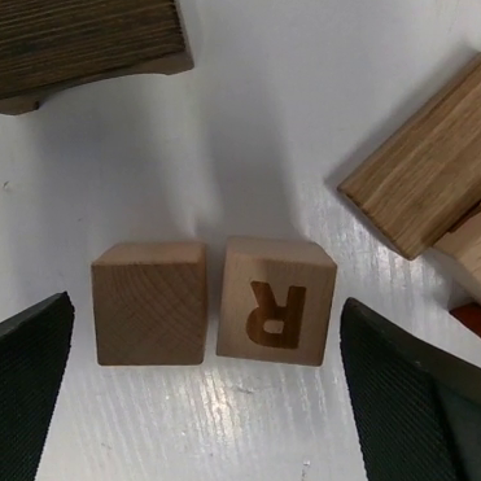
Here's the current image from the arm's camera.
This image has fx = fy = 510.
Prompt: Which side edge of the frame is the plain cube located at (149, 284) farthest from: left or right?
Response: right

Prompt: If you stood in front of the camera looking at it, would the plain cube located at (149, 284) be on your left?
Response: no

